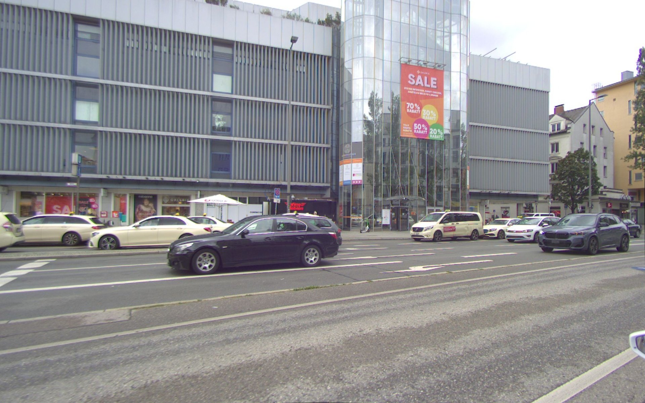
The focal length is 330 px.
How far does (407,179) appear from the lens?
31572mm

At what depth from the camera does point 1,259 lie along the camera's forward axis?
9433mm

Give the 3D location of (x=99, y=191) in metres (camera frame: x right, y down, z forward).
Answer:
(-20.48, -1.07, 30.00)

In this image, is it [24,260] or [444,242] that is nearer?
[24,260]

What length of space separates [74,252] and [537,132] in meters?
50.5

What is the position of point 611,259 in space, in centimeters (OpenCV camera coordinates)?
(810, 151, 934)

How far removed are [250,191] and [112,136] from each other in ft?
42.3

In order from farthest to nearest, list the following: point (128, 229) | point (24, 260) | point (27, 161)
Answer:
point (27, 161), point (128, 229), point (24, 260)

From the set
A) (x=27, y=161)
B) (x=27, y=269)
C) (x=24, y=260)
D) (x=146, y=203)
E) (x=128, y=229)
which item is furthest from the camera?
(x=146, y=203)

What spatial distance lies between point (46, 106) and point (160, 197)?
11253 millimetres

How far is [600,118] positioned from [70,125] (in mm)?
76638

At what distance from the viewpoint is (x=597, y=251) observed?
37.8ft

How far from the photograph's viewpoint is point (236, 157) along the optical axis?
32.0 m

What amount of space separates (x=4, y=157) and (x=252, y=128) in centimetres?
1987

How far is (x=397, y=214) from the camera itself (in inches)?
1212

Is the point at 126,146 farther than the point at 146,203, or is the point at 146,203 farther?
the point at 146,203

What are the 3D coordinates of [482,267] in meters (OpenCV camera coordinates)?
(3.81, 1.47, 8.00)

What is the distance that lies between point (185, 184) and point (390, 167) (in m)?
20.9

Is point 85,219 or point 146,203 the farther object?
point 146,203

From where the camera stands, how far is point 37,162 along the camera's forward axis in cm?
2717

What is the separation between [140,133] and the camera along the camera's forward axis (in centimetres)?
2949

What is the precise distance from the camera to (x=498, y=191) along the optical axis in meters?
42.8

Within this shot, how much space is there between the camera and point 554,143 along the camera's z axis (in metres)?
59.6
